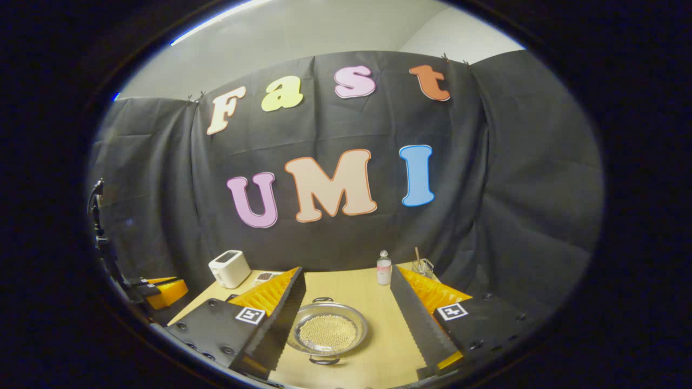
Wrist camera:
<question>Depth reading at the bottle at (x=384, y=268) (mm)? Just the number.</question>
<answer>652</answer>
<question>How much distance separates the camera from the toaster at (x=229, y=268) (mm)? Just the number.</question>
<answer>647</answer>
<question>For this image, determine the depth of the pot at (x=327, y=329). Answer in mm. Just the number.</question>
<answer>423</answer>
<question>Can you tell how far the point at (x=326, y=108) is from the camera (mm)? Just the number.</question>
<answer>689</answer>
